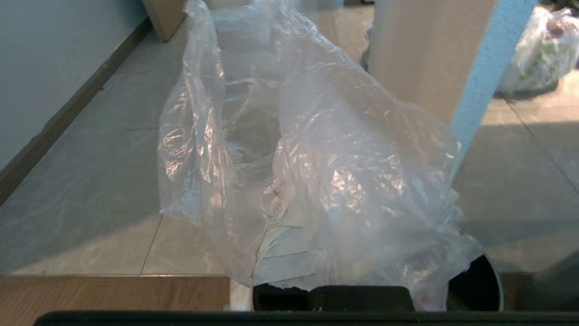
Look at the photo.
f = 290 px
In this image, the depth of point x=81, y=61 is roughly 137.0 centimetres.
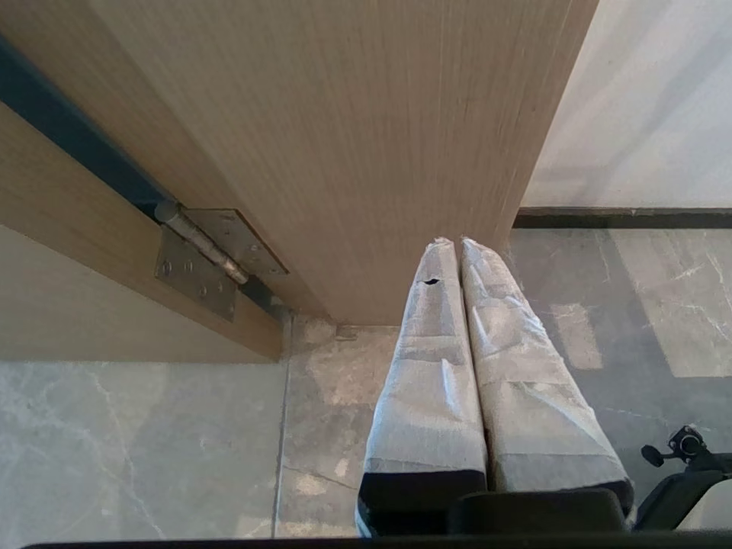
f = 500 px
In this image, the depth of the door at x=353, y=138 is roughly 27.0 centimetres.
